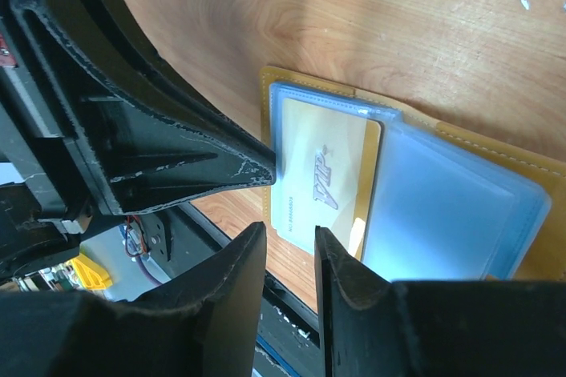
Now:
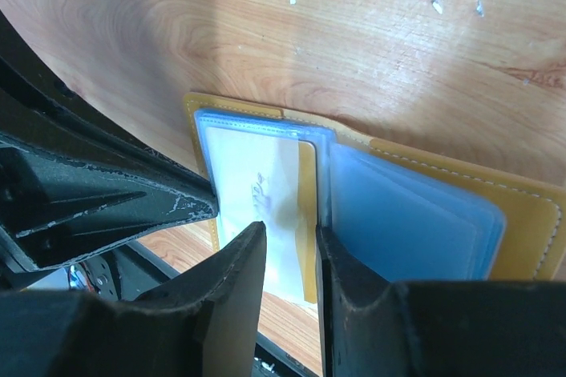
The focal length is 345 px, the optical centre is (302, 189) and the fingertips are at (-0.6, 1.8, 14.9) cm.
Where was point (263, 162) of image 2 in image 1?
[330, 135]
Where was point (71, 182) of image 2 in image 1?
[157, 139]
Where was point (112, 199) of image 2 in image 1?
[189, 157]
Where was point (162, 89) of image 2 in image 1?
[242, 63]
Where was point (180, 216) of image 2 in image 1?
[243, 180]
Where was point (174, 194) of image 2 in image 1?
[241, 158]
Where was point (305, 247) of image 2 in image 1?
[353, 217]
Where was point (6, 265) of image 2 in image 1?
[98, 206]
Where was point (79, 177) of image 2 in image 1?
[165, 135]
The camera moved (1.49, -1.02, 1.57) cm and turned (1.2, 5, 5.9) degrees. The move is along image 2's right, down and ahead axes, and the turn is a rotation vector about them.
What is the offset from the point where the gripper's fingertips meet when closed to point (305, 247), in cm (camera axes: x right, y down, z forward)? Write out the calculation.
Same point in image 1: (353, 217)
Lens distortion: small
Without the rotation = (353, 217) rotated by (-1.2, -5, -5.9) degrees = (326, 220)
Parallax in y = 220 - 247 = -27 px
Pixels from centre = 220 - 189 = 31 px
Depth = (focal length · move down - pixels from centre · move ahead) / parallax = (345 · (-1.02) - 31 · 1.57) / (-27) = (-351.9 - 48.67) / (-27) = -400.57 / (-27) = 14.8 cm
Right of the camera = (x - centre x) · depth / focal length = (305 - 302) · 14.8 / 345 = 0.1 cm
Down from the camera = (y - centre y) · depth / focal length = (247 - 189) · 14.8 / 345 = 2.5 cm
From the fingertips = (right, down, depth) - fingertips = (0.1, 2.5, 14.8) - (-0.6, 1.8, 14.9) = (0.7, 0.7, -0.1) cm
Is that point where the fingertips would close? yes
